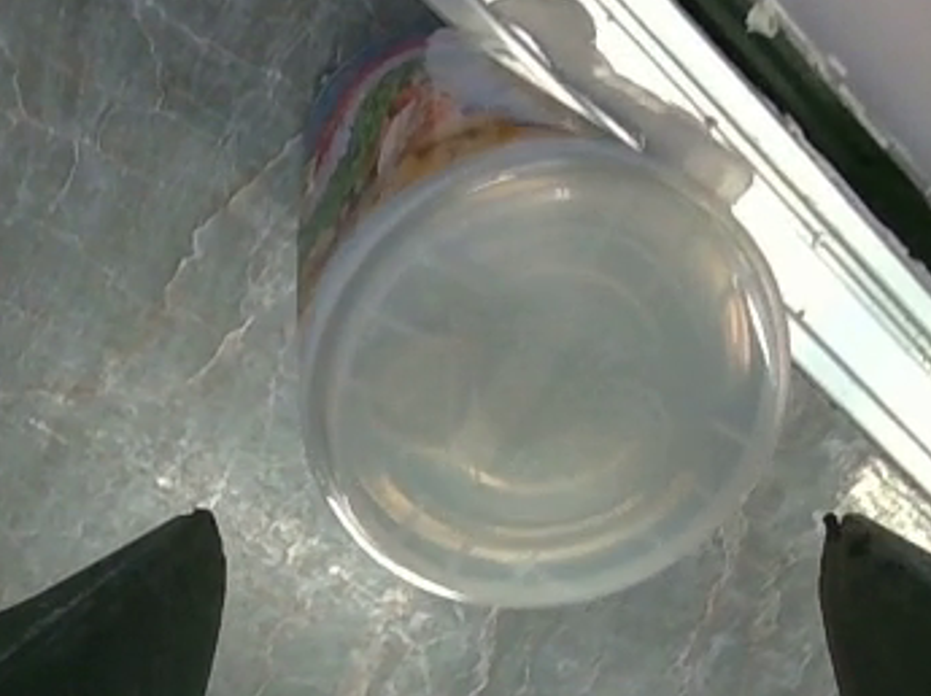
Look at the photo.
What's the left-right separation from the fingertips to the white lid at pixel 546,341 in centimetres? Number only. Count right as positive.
0.4
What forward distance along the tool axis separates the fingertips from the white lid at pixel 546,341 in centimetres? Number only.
1.3
